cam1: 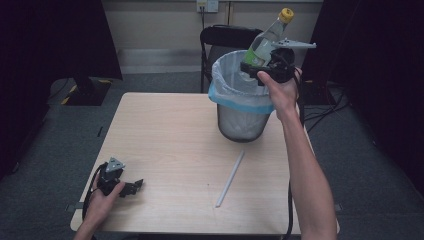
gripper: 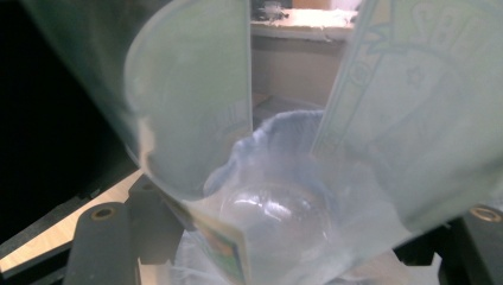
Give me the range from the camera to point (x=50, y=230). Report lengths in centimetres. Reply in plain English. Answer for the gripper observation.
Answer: I'd say 52.3 cm.
